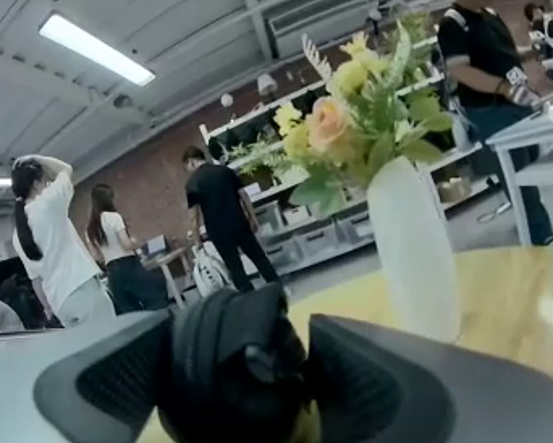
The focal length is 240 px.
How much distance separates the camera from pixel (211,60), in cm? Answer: 271.8 centimetres.
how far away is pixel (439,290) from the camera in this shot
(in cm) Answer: 22.9 centimetres.
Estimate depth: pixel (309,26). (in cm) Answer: 236.1 centimetres.
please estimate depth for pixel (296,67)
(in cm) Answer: 292.9 centimetres.
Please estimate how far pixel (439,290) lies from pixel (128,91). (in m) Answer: 3.556 metres.
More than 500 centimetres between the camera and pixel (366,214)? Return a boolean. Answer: False
